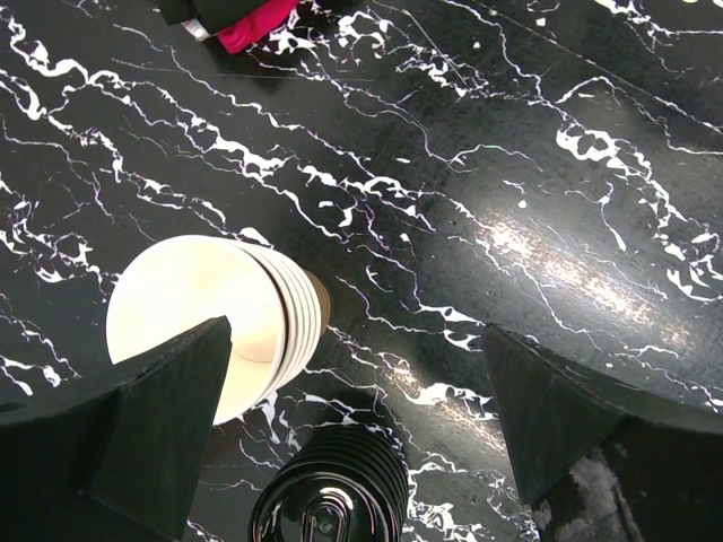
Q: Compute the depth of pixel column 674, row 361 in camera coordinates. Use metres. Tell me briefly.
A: The camera is separated from pixel column 674, row 361 by 0.31 metres.
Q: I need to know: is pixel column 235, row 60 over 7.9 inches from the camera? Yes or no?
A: Yes
